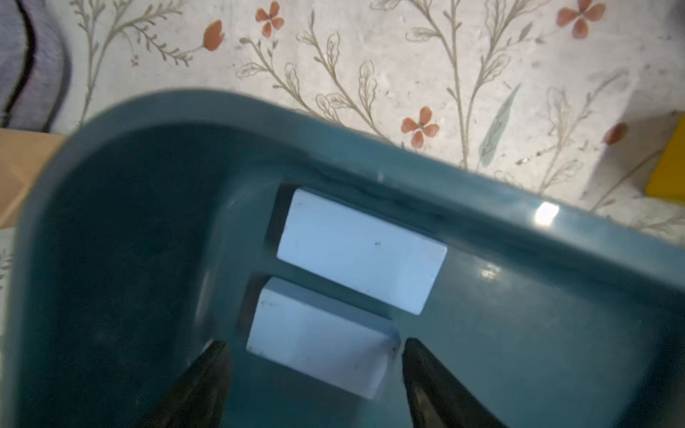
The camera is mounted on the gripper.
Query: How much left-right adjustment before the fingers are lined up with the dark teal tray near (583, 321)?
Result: Approximately 9.7 centimetres right.
